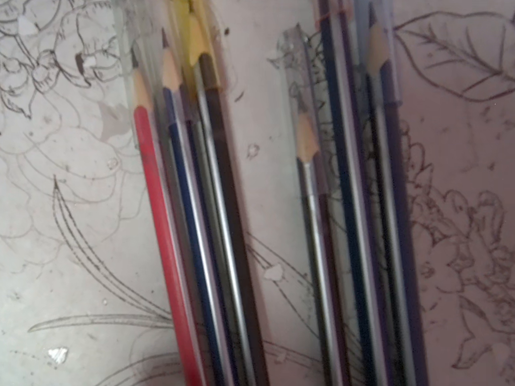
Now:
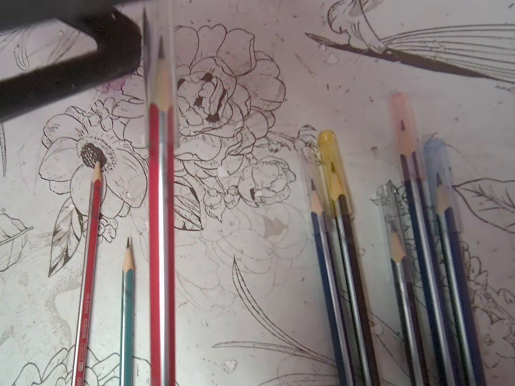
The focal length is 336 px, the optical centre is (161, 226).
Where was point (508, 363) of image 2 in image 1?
[451, 301]
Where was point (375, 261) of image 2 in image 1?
[274, 164]
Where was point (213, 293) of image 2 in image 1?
[23, 244]
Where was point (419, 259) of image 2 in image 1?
[338, 155]
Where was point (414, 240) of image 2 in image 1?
[333, 123]
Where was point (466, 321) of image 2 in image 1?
[402, 246]
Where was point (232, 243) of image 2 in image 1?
[50, 155]
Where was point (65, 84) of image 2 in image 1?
moved
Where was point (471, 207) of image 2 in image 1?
[416, 62]
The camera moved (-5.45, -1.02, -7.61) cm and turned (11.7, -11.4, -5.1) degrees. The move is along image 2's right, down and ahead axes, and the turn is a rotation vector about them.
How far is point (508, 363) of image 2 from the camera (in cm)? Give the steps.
In image 1: (451, 301)
Lens distortion: small, but non-square pixels can throw off triangulation
Depth by eye ≈ 15.1 cm
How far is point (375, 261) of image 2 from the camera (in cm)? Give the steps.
In image 1: (274, 164)
Lens distortion: small
With the camera's turn undone = (274, 164) rotated by (-11.7, 11.4, 5.1) degrees = (355, 245)
Shift in x = 355 − 375 = -20 px
Pixels from centre = 355 − 161 = 194 px
Depth = (focal length × move right − pixels from centre × move ahead) ÷ shift = (336 × (-5.45) − 194 × (-7.61)) ÷ (-20) = (-1831.2 − (-1476.34)) ÷ (-20) = -354.86 ÷ (-20) = 17.7 cm
